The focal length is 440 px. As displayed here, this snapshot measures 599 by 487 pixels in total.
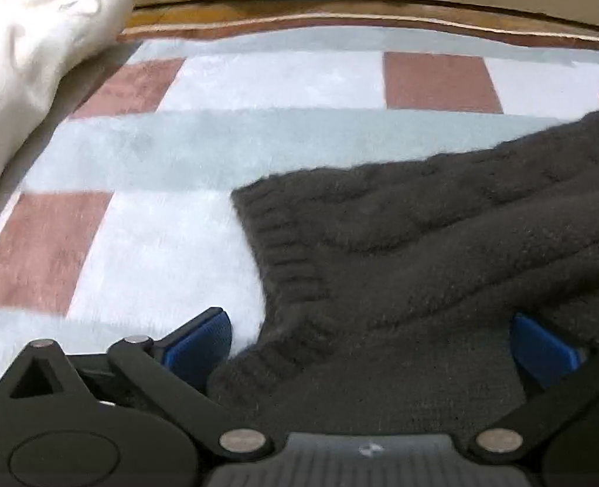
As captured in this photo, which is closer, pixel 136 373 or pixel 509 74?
pixel 136 373

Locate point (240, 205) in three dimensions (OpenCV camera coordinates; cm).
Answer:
(-2.5, -1.6, 18.5)

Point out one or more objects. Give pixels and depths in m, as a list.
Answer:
- checked rug (175, 155): 0.215 m

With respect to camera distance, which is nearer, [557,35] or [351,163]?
[351,163]

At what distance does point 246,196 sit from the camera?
0.186 metres

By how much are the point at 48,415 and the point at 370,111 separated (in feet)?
0.668

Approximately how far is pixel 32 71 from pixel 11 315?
15.1 centimetres

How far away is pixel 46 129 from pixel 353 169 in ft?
0.657

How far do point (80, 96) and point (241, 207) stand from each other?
6.70 inches

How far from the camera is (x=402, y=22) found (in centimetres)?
28.6

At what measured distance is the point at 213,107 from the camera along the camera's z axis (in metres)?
0.237

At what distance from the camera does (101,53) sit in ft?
0.973

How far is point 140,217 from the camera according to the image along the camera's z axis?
0.633ft

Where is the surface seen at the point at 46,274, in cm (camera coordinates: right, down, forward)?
(-11.7, 1.6, 17.8)

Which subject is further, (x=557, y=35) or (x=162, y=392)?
(x=557, y=35)

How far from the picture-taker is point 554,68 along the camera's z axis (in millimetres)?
242

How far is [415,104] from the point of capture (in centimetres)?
22.4

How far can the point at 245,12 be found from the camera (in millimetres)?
318
